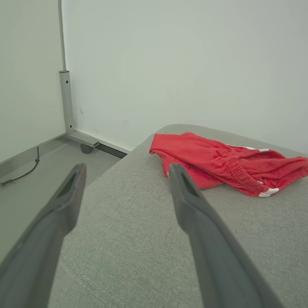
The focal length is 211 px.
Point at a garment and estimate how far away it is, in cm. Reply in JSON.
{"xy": [228, 165], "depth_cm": 29.5}
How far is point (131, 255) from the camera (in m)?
0.239
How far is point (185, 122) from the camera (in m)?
0.753
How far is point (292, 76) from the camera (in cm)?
54.5
